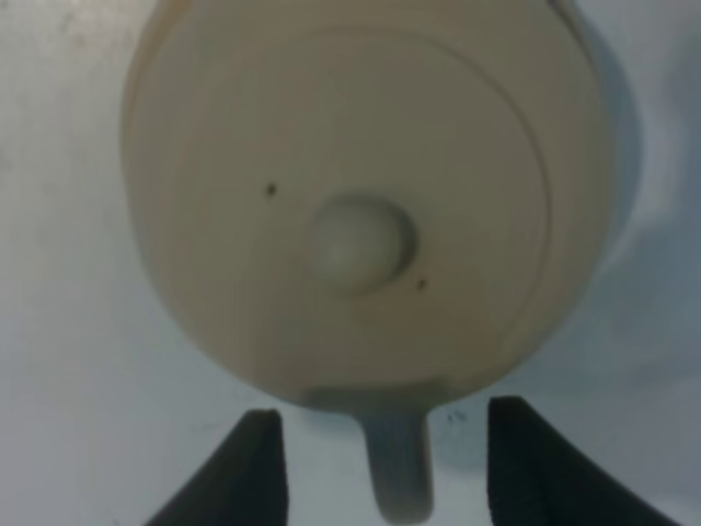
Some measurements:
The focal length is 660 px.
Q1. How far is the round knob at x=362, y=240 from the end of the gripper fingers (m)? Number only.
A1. 0.04

